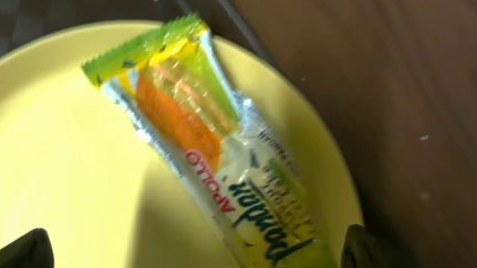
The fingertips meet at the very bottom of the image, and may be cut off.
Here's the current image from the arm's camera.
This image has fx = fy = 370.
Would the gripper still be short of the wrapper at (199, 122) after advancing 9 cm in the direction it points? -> nope
